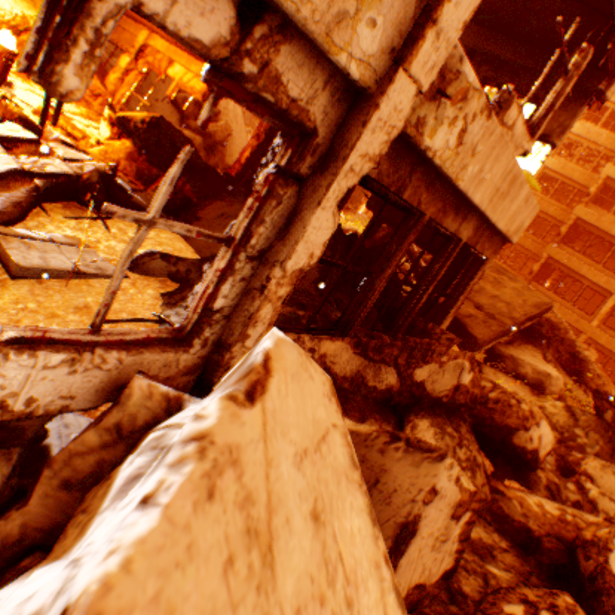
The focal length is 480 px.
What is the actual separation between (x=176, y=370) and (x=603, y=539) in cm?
378

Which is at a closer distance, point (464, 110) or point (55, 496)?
point (55, 496)

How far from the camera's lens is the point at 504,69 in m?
7.83

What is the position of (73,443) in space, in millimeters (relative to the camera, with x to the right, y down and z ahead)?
(-1169, 685, 2524)

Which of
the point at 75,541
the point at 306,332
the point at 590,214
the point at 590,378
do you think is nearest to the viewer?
the point at 75,541

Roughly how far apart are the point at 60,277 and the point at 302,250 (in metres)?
2.59

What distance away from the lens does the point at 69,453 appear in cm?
250

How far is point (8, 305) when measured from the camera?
13.2 ft

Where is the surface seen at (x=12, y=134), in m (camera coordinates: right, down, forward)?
(-3.68, -2.19, 6.29)

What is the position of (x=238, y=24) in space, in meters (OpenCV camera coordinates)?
(-0.30, -1.25, 2.11)

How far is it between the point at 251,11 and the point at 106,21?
707mm

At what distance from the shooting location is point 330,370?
14.4 feet

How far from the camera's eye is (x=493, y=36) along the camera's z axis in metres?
7.87

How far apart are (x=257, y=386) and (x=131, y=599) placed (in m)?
0.87

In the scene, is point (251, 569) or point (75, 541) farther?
point (75, 541)

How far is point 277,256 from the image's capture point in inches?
125

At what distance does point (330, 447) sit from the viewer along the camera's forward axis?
2249 mm

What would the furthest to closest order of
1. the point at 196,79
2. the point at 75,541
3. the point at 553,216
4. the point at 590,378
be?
the point at 553,216 > the point at 590,378 > the point at 196,79 > the point at 75,541

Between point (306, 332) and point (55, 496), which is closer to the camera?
point (55, 496)

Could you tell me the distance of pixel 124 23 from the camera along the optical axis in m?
12.6

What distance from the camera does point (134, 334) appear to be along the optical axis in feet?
9.69

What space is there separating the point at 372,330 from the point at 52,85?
4385mm

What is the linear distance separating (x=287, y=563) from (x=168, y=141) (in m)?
7.55
